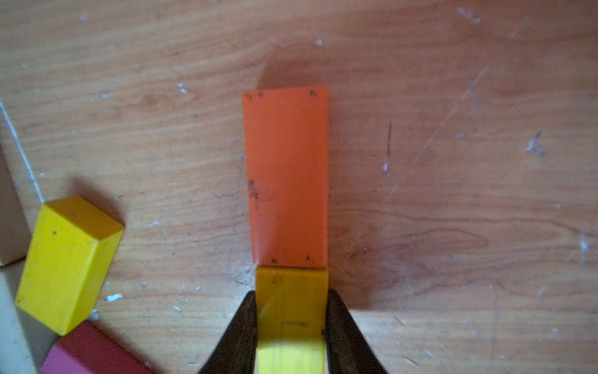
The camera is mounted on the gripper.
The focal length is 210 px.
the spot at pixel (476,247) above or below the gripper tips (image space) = above
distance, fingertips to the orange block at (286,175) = 2.3 in
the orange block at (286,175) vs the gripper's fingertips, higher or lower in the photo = higher
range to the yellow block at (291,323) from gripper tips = 0.5 in
